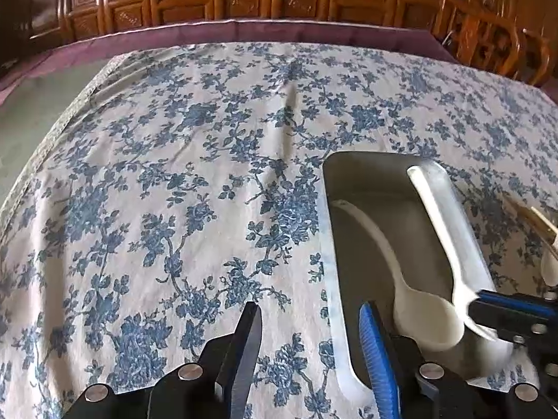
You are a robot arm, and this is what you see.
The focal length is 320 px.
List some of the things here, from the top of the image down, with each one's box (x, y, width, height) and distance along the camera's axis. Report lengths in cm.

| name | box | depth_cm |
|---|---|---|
| carved wooden armchair | [515, 27, 40, 60] | 73.1 |
| metal tray | [318, 151, 195, 254] | 29.1 |
| white spoon | [407, 165, 91, 176] | 22.7 |
| white spoon | [331, 200, 134, 152] | 22.9 |

